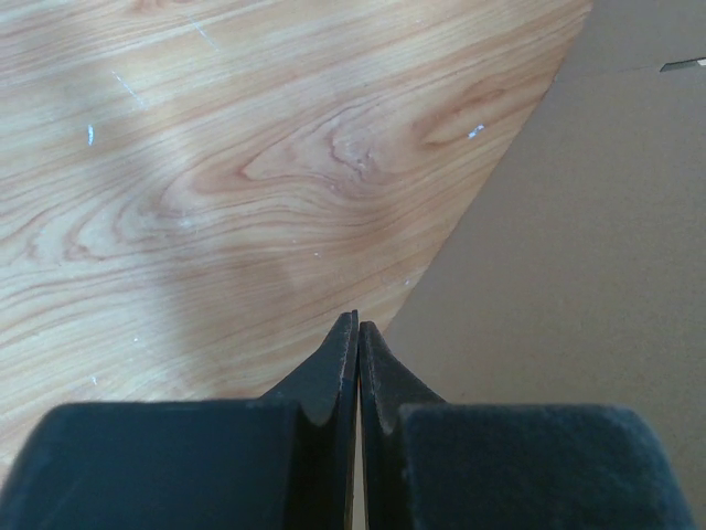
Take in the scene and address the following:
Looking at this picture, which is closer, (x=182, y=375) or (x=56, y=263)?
(x=56, y=263)

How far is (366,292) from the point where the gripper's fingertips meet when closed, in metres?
0.065

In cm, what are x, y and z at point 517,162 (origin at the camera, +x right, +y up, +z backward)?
(7.5, 5.0, -20.3)

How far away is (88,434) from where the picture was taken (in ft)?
0.107

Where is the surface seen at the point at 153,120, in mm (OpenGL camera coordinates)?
(-81, 58, -168)

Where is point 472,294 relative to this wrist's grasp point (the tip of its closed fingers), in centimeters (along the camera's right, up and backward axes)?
(4.9, 0.8, -3.4)

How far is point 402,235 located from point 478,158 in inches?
2.10

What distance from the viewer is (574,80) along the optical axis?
0.199m

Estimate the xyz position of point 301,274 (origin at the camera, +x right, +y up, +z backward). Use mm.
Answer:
(-27, -3, -202)

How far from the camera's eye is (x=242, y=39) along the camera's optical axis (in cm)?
16.8

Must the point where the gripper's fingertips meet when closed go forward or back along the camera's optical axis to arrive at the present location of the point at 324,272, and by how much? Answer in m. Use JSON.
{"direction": "forward", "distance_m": 0.056}

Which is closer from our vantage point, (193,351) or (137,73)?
(137,73)

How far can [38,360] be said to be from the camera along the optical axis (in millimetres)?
180

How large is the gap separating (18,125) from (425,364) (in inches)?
7.16

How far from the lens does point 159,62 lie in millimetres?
163

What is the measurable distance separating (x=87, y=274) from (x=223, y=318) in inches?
2.28

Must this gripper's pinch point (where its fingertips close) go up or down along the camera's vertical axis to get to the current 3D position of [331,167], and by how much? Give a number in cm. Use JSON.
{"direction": "up", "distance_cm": 6.4}

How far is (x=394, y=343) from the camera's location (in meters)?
0.213

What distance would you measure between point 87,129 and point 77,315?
0.076 meters

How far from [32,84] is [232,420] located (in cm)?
17.9

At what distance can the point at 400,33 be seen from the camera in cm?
18.4

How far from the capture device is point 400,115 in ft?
0.638

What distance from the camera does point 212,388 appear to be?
0.205 m

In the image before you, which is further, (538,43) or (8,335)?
(538,43)

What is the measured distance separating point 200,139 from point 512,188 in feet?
0.453
